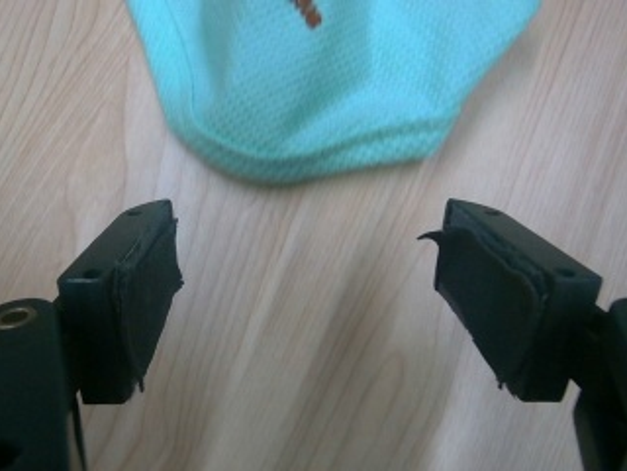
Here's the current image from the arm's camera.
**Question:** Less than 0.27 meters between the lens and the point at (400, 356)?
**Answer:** Yes

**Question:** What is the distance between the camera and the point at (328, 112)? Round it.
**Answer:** 0.14 meters

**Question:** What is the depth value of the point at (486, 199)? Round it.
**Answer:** 0.15 meters

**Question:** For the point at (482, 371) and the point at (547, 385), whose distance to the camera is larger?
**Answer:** The point at (482, 371)

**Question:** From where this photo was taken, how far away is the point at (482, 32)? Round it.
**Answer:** 0.14 meters

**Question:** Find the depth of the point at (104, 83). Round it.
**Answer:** 0.16 meters

